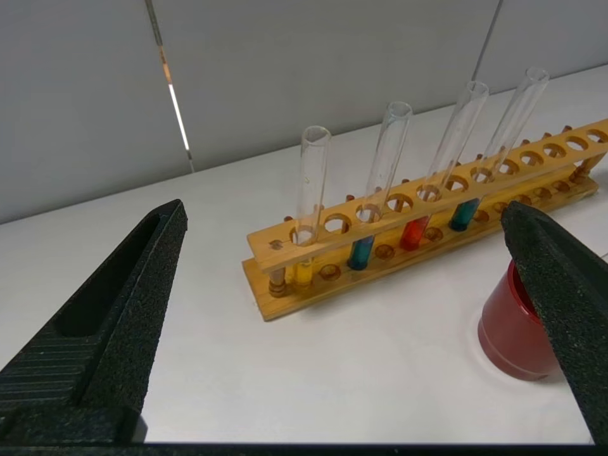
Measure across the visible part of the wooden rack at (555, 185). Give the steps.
Physical size: about 39.3 cm
Edge pixels: (248, 281), (604, 153)
Size in the image = sqrt((604 - 248)^2 + (281 - 153)^2) = 378 px
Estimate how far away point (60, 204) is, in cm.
46.4
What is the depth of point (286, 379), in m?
0.341
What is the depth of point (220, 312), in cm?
37.9
